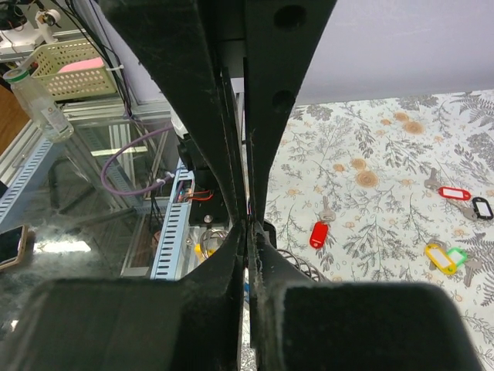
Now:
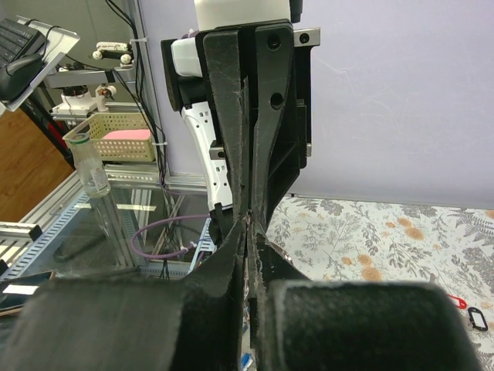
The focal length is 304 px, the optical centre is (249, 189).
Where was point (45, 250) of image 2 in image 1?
[14, 205]
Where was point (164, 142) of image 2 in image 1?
[119, 66]
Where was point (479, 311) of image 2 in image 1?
[484, 199]
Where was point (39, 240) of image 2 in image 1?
[6, 196]
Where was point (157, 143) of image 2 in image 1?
[111, 68]
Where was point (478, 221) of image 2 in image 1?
[485, 103]
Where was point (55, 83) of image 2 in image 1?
out of view
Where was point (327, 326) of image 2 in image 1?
on the gripper
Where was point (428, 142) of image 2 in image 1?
[427, 15]
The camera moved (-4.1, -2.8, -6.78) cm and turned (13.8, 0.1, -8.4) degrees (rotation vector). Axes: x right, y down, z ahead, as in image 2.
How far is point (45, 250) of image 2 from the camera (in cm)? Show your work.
In image 1: (14, 205)
Lens distortion: small
Without the rotation = (14, 205) rotated by (-13.8, -0.1, 8.4) degrees = (1, 244)
Parallax in x = 1 − 45 = -44 px
Pixels from centre = 1 − 249 = -248 px
Depth = (focal length × move right − pixels from centre × move ahead) ÷ parallax = (304 × (-4.1) − (-248) × (-6.78)) ÷ (-44) = (-1246.4 − 1681.44) ÷ (-44) = -2927.84 ÷ (-44) = 66.5 cm
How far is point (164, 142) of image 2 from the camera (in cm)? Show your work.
In image 1: (119, 66)
Lens distortion: small
Without the rotation = (119, 66) rotated by (-13.8, -0.1, 8.4) degrees = (140, 129)
Parallax in x = 140 − 164 = -24 px
Pixels from centre = 140 − 249 = -109 px
Depth = (focal length × move right − pixels from centre × move ahead) ÷ parallax = (304 × (-4.1) − (-109) × (-6.78)) ÷ (-24) = (-1246.4 − 739.02) ÷ (-24) = -1985.42 ÷ (-24) = 82.7 cm
